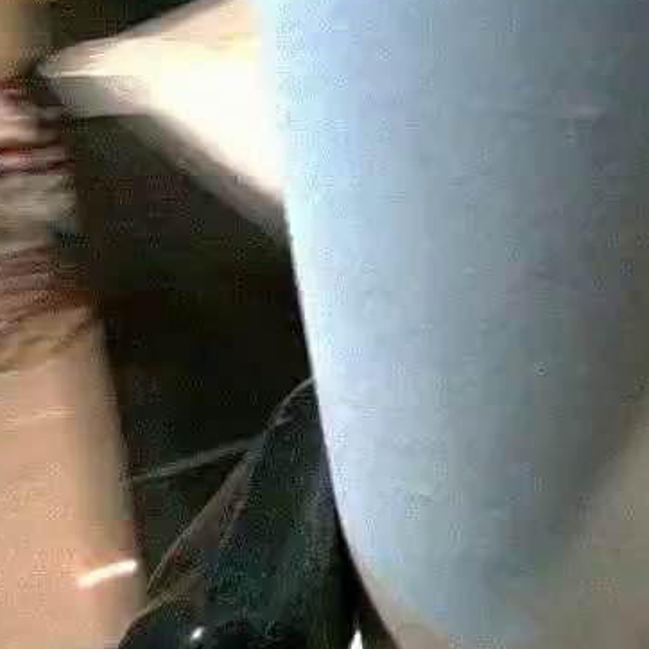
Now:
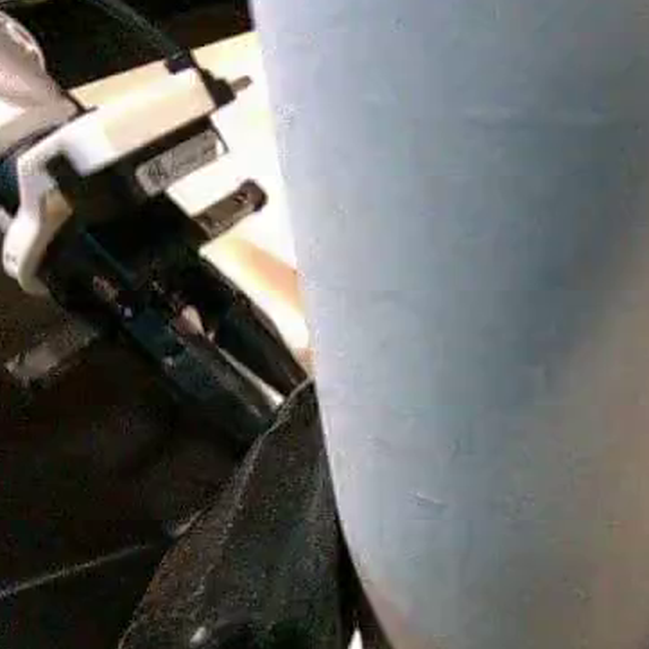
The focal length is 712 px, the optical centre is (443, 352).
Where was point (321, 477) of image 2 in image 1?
on the gripper
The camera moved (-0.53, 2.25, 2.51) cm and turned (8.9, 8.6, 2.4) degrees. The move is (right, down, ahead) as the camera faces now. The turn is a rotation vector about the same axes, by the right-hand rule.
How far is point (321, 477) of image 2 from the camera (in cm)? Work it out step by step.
Match in image 1: it moves with the camera, so can't triangulate
Estimated depth ≈ 7.6 cm
